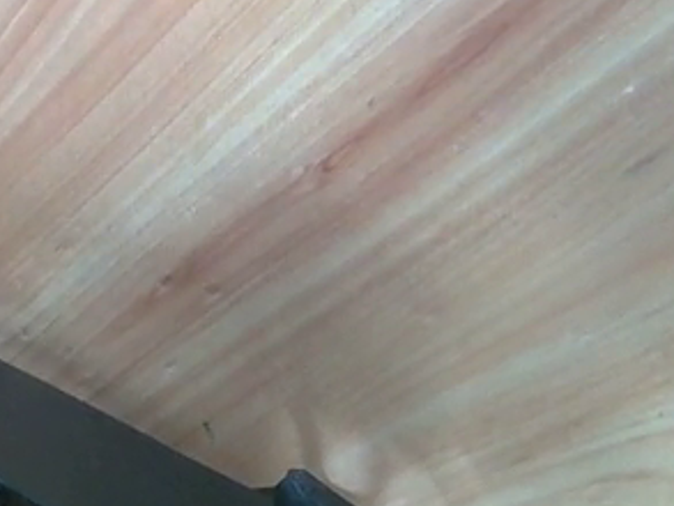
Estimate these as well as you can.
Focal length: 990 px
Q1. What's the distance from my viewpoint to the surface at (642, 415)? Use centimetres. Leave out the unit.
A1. 17.4

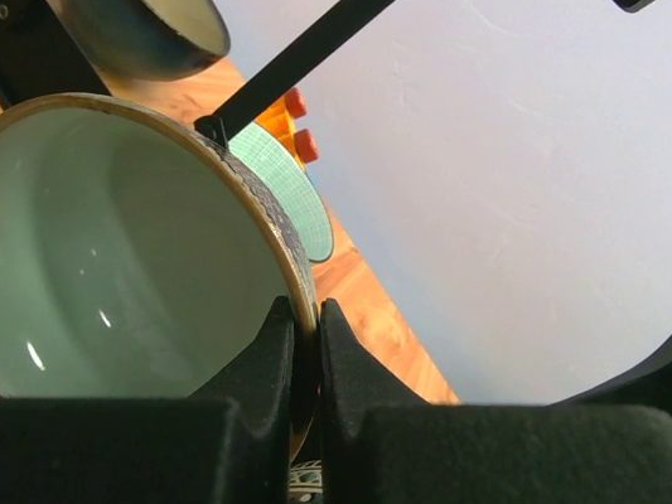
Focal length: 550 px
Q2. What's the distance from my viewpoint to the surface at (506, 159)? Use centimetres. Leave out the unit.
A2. 58.2

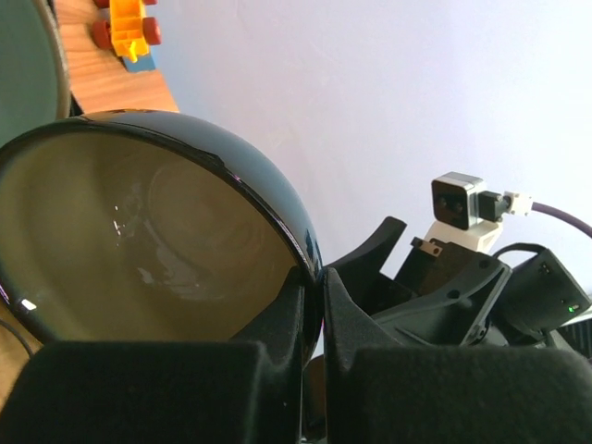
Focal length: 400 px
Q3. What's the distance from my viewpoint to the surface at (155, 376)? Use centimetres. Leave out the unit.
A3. 3.3

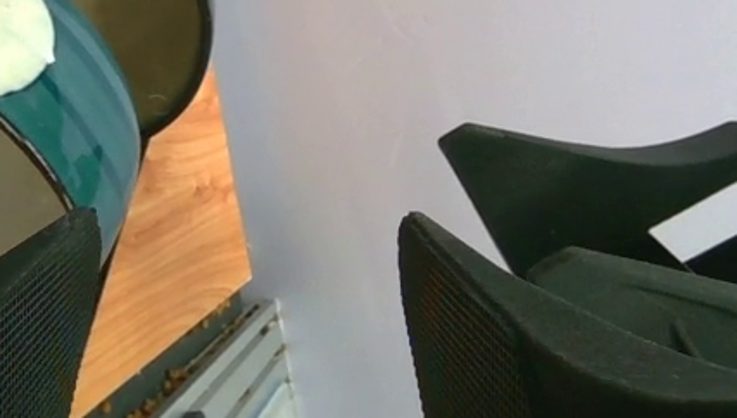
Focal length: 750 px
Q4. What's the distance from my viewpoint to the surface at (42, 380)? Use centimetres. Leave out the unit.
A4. 10.4

